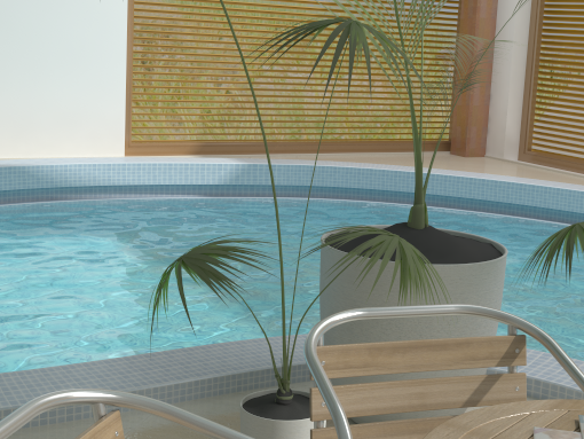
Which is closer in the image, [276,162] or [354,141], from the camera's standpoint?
[276,162]

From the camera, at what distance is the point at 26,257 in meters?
6.98

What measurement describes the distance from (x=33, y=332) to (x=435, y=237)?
2685 mm

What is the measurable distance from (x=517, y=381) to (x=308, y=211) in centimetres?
682

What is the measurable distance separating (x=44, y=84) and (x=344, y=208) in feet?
9.83

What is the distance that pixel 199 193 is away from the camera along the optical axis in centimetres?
969

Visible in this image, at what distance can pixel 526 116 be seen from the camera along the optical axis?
11.6m

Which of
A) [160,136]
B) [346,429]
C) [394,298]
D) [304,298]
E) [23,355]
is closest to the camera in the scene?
[346,429]

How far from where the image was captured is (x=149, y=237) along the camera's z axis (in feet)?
25.5

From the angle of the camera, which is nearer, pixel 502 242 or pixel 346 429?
pixel 346 429

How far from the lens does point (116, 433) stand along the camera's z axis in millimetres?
1837

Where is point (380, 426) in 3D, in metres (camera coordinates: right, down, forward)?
(0.20, 0.47, 2.31)

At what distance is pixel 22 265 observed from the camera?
22.2ft

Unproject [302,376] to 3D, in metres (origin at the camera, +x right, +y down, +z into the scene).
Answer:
(0.04, 0.62, 4.00)

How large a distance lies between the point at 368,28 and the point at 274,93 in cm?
1504

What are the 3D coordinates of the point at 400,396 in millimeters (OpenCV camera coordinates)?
(250, 406, 2329)

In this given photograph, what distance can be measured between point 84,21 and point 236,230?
2860 millimetres

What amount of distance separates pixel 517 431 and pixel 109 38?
8628 millimetres

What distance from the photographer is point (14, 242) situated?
7.41 metres

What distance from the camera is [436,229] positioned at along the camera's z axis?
138 inches

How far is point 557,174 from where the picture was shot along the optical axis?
10.6 meters

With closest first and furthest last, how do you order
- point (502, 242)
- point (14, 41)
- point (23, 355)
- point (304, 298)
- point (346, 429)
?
point (346, 429)
point (23, 355)
point (304, 298)
point (502, 242)
point (14, 41)

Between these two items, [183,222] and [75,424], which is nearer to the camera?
[75,424]
